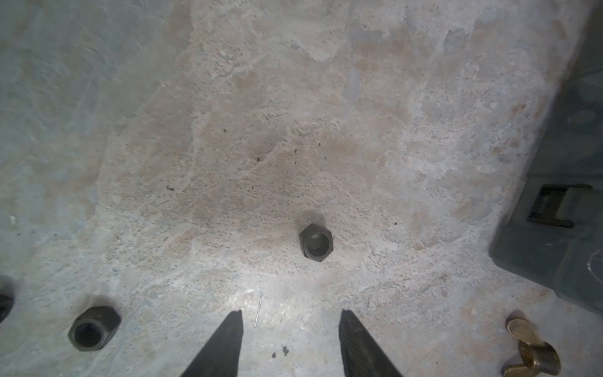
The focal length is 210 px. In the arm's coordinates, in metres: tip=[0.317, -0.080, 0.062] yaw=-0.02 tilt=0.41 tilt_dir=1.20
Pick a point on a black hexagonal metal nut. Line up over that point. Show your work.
Black hexagonal metal nut: pixel (315, 243)
Spot straight below the gripper: (278, 271)
Error right in the image ≈ 0.025 m
Error up in the image ≈ 0.019 m
Image right, in the arm's axes = (cos(yaw), sin(yaw)) = (cos(-0.02), sin(-0.02)) = (1.000, -0.020)
Image up, in the arm's axes = (-sin(yaw), cos(yaw)) = (0.020, 1.000)
Move = error right * image right + error up * image up = 0.025 * (1.000, -0.020) + 0.019 * (0.020, 1.000) = (0.025, 0.018) m
Target = tip + move = (0.317, -0.080) + (0.025, 0.018) = (0.342, -0.062) m
Length of the move = sqrt(0.025^2 + 0.018^2) = 0.031 m
Lined up before the move (within 0.02 m)? 0.031 >= 0.02, so no
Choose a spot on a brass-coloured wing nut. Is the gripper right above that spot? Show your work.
Brass-coloured wing nut: pixel (529, 349)
Spot straight below the gripper: (278, 271)
Error right in the image ≈ 0.214 m
Error up in the image ≈ -0.075 m
Image right, in the arm's axes = (cos(yaw), sin(yaw)) = (cos(-0.02), sin(-0.02)) = (1.000, -0.020)
Image up, in the arm's axes = (-sin(yaw), cos(yaw)) = (0.020, 1.000)
Move = error right * image right + error up * image up = 0.214 * (1.000, -0.020) + (-0.075) * (0.020, 1.000) = (0.212, -0.079) m
Target = tip + move = (0.317, -0.080) + (0.212, -0.079) = (0.529, -0.159) m
Length of the move = sqrt(0.212^2 + (-0.079)^2) = 0.226 m
Lined up (within 0.02 m)? 0.226 >= 0.02, so no
